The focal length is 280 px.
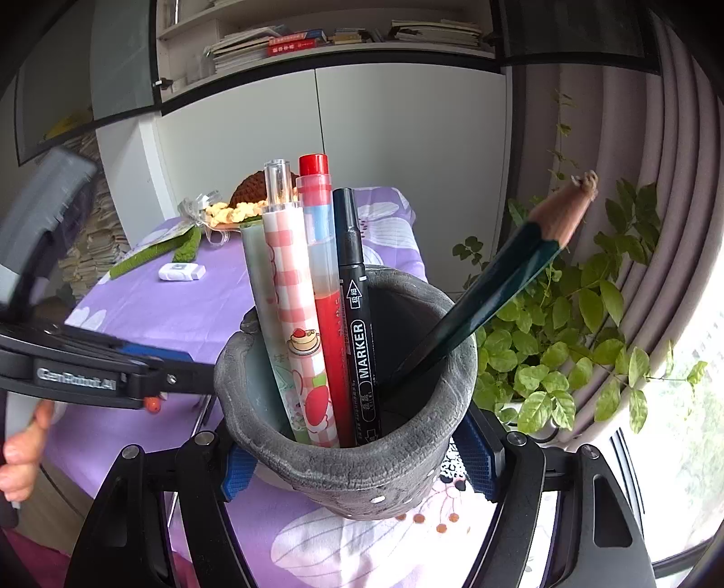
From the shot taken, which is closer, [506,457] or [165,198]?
[506,457]

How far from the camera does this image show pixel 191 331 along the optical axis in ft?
0.802

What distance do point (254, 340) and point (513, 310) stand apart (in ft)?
1.332

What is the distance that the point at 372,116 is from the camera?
0.609 m

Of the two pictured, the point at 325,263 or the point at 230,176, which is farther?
the point at 230,176

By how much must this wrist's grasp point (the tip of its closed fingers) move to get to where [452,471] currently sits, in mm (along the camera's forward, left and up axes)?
(5, -52, -56)

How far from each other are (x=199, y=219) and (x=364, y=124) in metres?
0.505

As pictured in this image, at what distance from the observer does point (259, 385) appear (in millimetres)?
83

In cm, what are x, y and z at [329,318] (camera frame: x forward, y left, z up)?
(7.6, 0.8, -0.2)

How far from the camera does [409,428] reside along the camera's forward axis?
56mm

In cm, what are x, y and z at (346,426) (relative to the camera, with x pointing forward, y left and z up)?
(8.6, 0.4, -3.8)

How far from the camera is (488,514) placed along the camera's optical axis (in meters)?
0.110

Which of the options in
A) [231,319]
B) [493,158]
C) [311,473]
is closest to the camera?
[311,473]

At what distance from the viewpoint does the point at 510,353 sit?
1.499ft

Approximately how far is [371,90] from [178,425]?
0.781 metres

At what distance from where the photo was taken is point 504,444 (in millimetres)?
69

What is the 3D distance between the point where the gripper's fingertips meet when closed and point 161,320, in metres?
0.265

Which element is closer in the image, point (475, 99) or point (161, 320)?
point (161, 320)

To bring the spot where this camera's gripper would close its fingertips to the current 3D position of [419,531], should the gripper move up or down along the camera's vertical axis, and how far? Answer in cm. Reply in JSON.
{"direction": "down", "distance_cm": 8.0}

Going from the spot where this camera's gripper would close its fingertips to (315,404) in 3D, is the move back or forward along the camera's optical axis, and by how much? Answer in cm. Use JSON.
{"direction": "back", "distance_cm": 5.2}

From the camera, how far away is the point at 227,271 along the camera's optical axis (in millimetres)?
327

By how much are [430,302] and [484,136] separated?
31.54 inches

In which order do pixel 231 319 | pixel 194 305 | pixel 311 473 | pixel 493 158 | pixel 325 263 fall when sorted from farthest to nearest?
pixel 493 158 → pixel 194 305 → pixel 231 319 → pixel 325 263 → pixel 311 473

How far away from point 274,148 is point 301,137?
82 millimetres

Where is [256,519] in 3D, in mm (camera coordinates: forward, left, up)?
(117, 59, -119)

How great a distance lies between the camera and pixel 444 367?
0.068 meters
